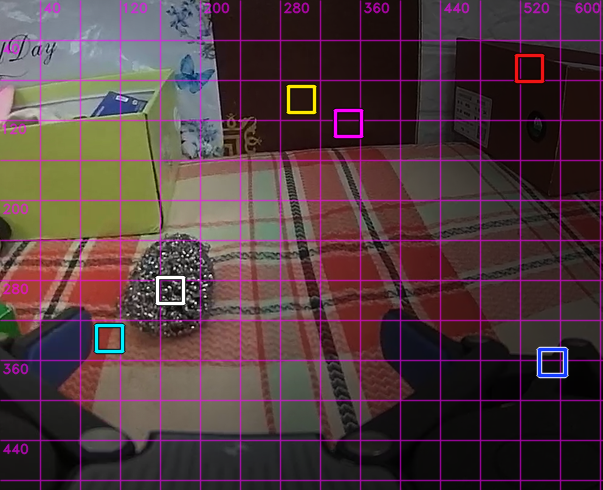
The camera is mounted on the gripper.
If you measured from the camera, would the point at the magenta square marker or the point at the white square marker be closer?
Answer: point at the white square marker
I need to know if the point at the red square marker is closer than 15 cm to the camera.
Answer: no
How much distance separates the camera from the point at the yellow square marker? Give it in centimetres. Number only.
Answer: 43.7
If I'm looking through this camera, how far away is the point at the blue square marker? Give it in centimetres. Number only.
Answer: 8.1
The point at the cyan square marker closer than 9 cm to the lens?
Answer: no
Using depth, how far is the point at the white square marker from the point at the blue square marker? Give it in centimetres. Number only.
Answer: 18.0
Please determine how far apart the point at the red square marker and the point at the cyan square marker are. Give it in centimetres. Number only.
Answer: 37.8
